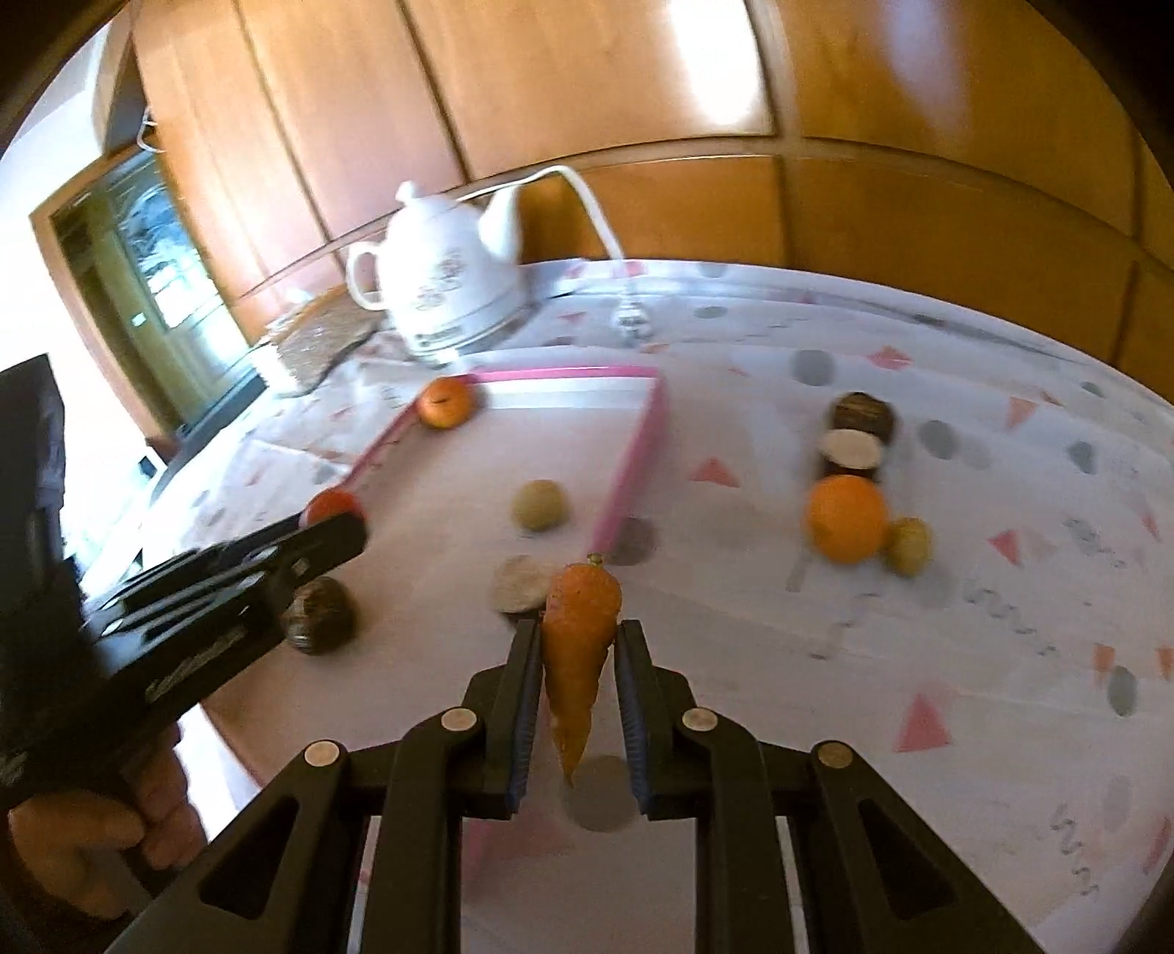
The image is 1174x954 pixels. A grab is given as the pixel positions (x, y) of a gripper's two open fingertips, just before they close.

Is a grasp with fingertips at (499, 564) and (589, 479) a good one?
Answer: Yes

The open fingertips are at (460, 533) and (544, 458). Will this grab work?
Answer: No

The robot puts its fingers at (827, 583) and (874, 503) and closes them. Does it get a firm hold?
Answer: Yes

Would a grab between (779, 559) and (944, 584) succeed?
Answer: No

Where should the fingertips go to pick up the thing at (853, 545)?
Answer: [[788, 509], [941, 542]]

